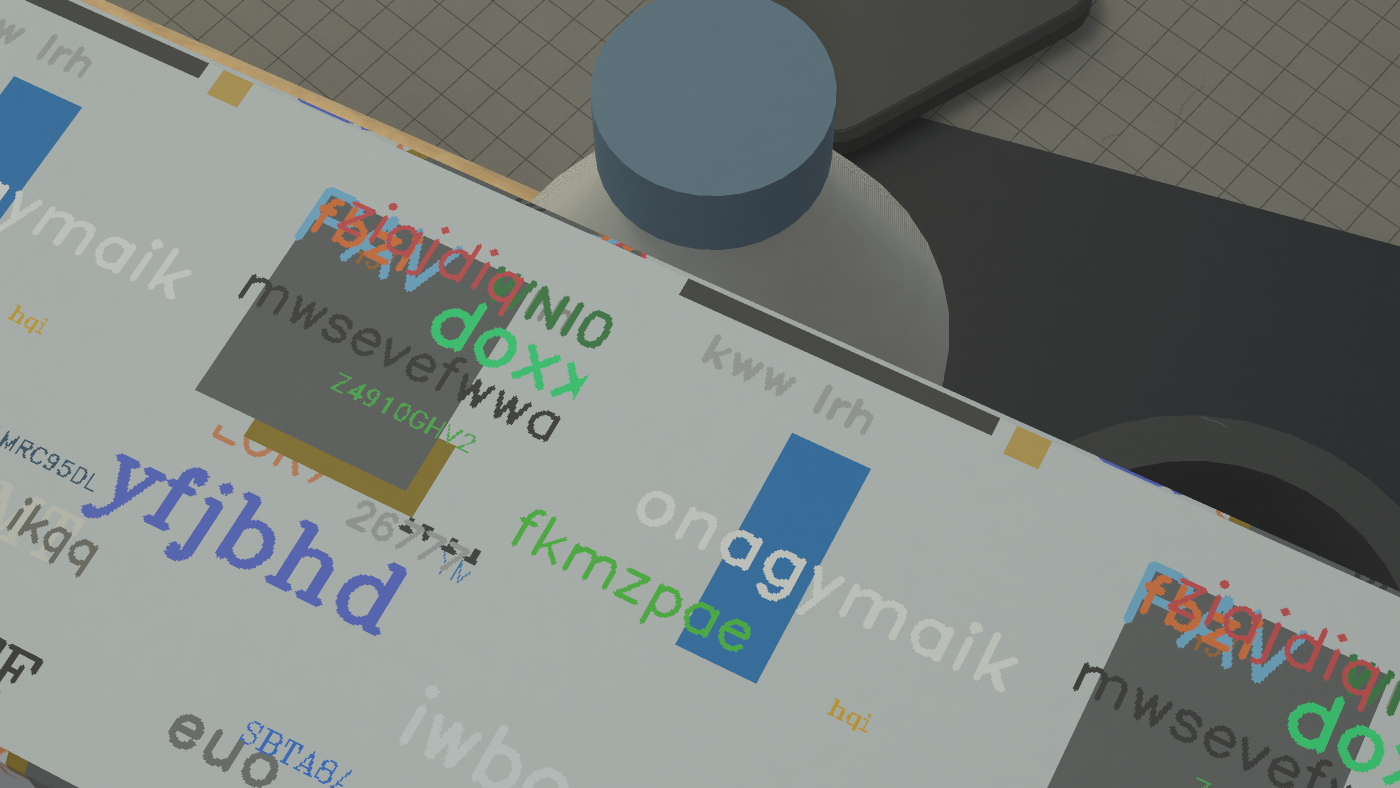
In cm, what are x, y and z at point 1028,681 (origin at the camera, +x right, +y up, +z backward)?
(2.4, -2.1, -18.5)

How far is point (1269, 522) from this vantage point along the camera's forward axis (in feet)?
1.628

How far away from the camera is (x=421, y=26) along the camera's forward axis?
558mm

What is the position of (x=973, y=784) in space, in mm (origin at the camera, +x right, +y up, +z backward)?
(19, -28, -181)

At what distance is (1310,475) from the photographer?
48.0cm

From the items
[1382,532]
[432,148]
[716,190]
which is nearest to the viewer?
[716,190]

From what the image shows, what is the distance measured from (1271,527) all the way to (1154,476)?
0.094 ft

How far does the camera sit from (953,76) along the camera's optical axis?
54.0 cm

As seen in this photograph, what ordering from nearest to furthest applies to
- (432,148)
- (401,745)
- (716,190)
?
(401,745), (716,190), (432,148)

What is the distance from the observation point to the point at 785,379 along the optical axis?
0.196 m

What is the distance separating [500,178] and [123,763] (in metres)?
0.338

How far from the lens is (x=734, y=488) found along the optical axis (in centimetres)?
19.2

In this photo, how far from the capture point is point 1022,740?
0.599 ft

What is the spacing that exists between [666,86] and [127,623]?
5.57 inches

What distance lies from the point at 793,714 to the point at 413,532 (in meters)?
0.031

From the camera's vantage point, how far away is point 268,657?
0.186 m

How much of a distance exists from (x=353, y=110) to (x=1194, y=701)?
36.5cm

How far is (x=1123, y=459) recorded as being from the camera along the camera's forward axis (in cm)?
48.2

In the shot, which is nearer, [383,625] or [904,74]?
[383,625]

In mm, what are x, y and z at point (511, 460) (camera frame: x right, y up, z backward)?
(-14, -5, -193)

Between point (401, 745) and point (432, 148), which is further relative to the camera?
point (432, 148)
